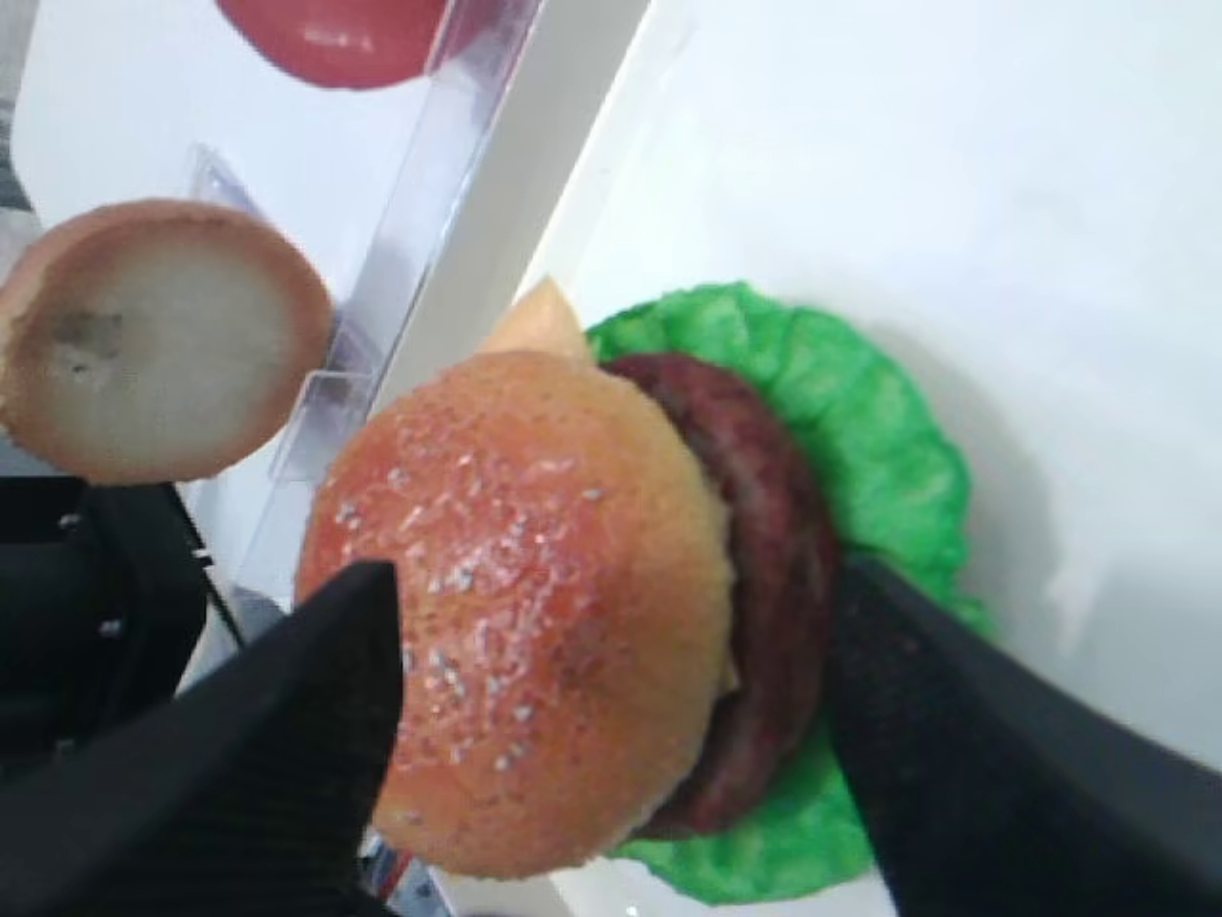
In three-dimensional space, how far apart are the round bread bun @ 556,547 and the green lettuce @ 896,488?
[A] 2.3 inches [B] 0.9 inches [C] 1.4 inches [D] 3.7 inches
A

